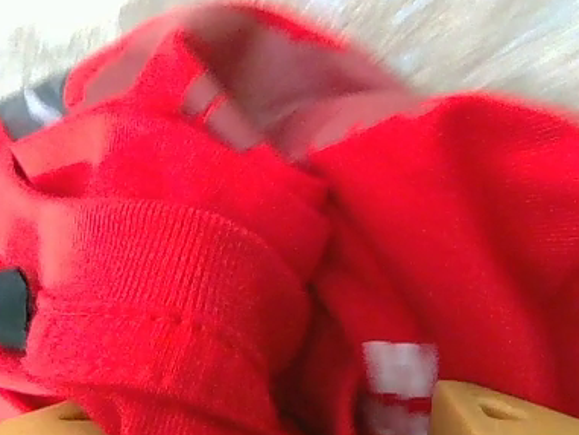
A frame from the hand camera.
lateral/vertical alignment correction for the ribbed hem at pixel x=172, y=276
Report lengths in inches.
0.6 to the left, then 1.2 up

how much do i slide the jaws over and up or down so they're lined up on the small white label at pixel x=397, y=390
Report lengths in inches.
0.6 to the right, then 0.2 up

